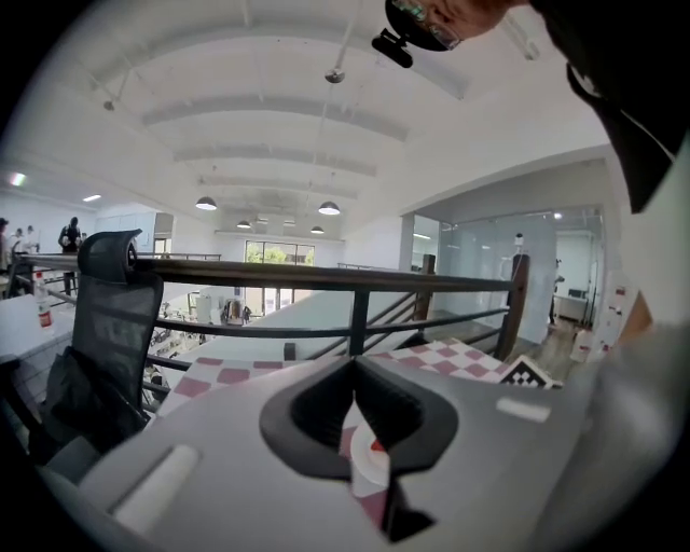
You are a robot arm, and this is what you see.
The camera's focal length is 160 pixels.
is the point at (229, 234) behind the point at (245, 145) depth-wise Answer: Yes
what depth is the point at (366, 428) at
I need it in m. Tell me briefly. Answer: Roughly 0.25 m.
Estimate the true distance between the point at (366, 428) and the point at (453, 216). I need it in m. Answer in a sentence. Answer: It's about 4.50 m.
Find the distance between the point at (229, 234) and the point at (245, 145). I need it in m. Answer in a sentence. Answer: The distance is about 3.08 m.
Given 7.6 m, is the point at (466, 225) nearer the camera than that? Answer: Yes
